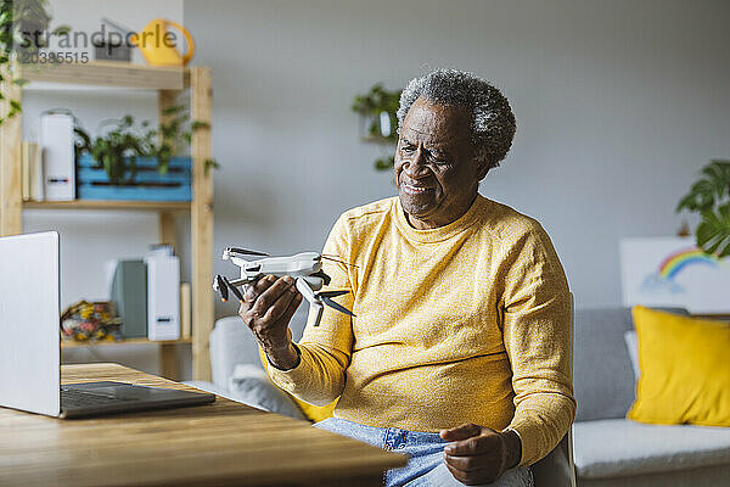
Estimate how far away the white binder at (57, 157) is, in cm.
287.7
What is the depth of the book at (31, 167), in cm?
285.4
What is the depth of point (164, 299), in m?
3.000
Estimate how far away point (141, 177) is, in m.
2.998
